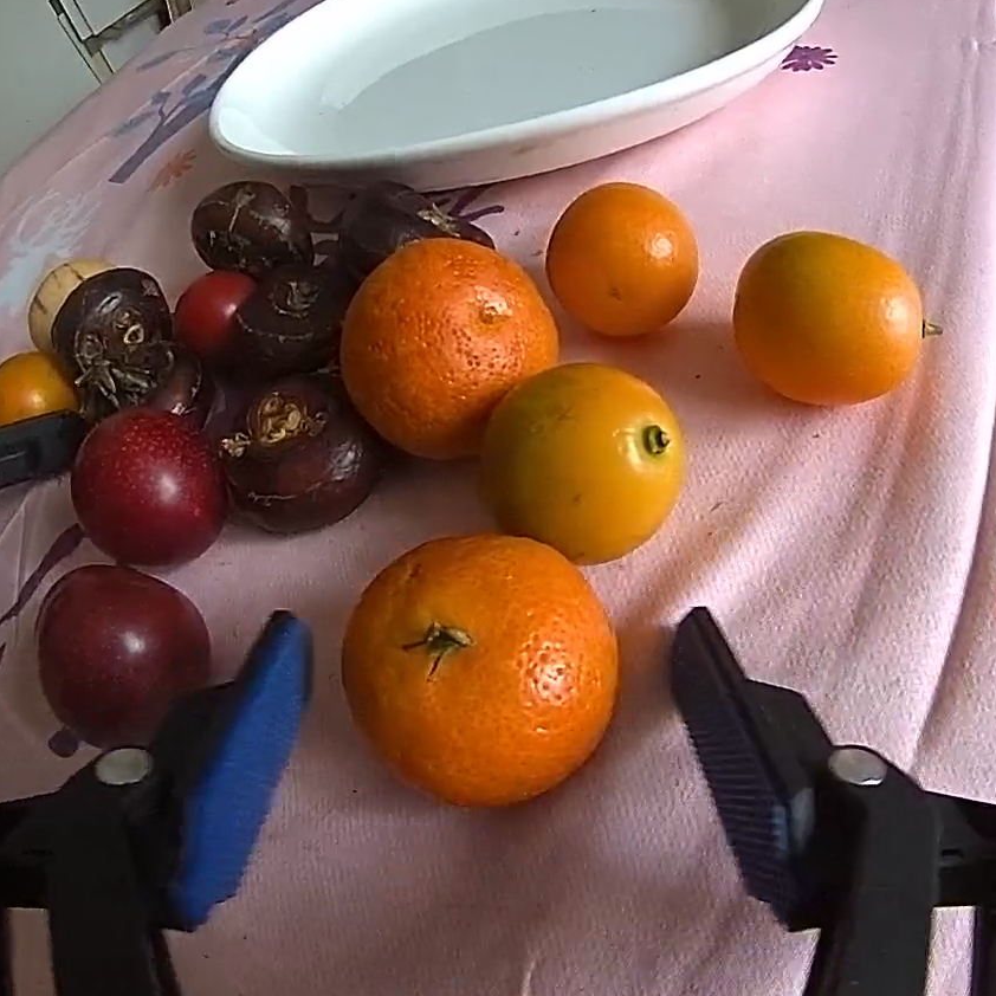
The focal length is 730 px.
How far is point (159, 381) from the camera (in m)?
0.19
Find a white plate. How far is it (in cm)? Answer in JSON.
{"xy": [525, 52], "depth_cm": 28.2}
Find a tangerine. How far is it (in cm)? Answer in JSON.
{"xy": [623, 254], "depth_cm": 15.3}
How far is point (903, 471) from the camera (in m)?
0.13
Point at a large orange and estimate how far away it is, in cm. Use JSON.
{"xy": [479, 645], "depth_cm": 9.8}
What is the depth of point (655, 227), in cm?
15.4
